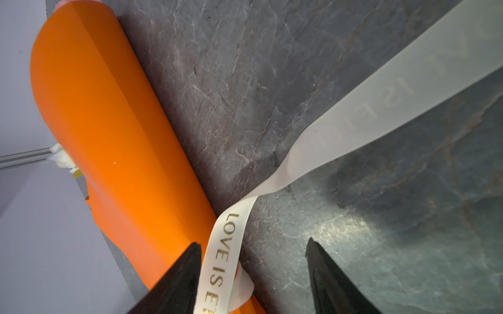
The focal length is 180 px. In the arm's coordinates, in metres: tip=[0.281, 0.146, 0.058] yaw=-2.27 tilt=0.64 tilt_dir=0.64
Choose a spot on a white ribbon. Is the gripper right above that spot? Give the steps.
White ribbon: at (456, 52)
Going straight down, the gripper lands at: (288, 207)
Gap right in the picture ≈ 0.063 m
Gap up in the picture ≈ 0.090 m
Picture right, in the arm's axes = (cos(yaw), sin(yaw)) = (cos(-2.27), sin(-2.27)) = (-0.644, -0.765)
Picture up, in the arm's axes = (-sin(yaw), cos(yaw)) = (0.765, -0.644)
Move = gap right × picture right + gap up × picture up = 0.063 × (-0.644, -0.765) + 0.090 × (0.765, -0.644) = (0.028, -0.106) m
New position = tip + move = (0.281, 0.146) + (0.028, -0.106) = (0.309, 0.040) m
Length of the move = √(0.028² + (-0.106)²) = 0.110 m
Lined up (within 0.02 m)? 0.110 ≥ 0.02, so no
